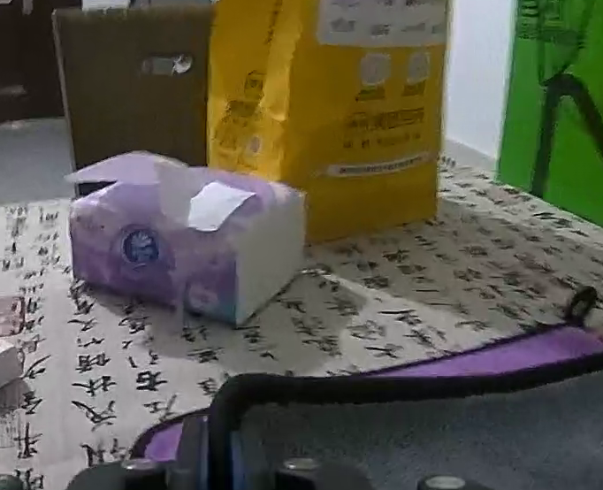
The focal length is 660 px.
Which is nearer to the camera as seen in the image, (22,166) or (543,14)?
(543,14)

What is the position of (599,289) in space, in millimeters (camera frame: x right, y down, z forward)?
(226, 31, 465)

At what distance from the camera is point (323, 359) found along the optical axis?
1.203ft

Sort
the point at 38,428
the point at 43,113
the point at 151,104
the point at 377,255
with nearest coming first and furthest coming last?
the point at 38,428, the point at 377,255, the point at 151,104, the point at 43,113

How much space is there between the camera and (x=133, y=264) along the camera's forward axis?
16.15 inches

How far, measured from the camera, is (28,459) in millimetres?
274

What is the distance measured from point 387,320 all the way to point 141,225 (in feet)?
0.540

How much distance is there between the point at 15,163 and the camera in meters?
3.377

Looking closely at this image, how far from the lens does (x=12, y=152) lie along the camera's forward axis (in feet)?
11.750

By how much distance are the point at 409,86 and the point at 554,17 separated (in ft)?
0.773

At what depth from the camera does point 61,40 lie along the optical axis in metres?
1.090

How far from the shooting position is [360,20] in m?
0.442

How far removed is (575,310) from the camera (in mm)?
410

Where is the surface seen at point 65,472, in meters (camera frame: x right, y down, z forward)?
(-0.104, 0.102, 0.269)

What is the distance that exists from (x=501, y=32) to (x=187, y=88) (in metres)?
0.705

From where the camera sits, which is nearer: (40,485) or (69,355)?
(40,485)

